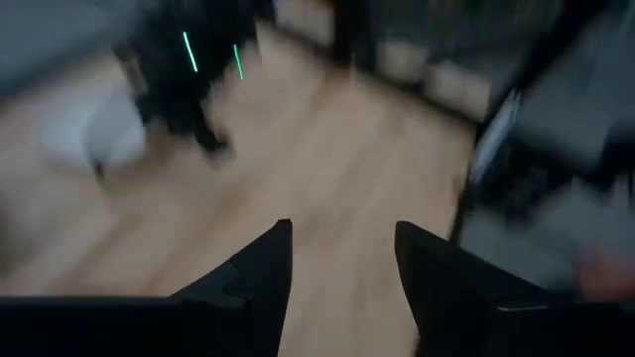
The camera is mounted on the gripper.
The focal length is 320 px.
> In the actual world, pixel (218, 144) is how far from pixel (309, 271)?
215 mm.
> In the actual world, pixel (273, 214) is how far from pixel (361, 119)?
300 mm.
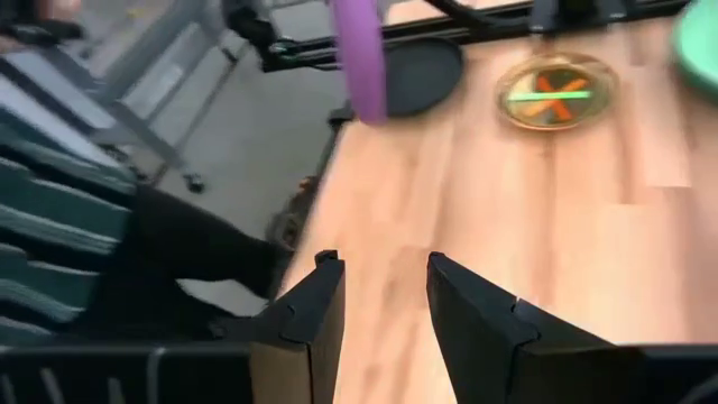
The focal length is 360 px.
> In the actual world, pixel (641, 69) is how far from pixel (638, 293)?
334 mm.
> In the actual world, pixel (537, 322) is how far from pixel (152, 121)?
2146 mm.
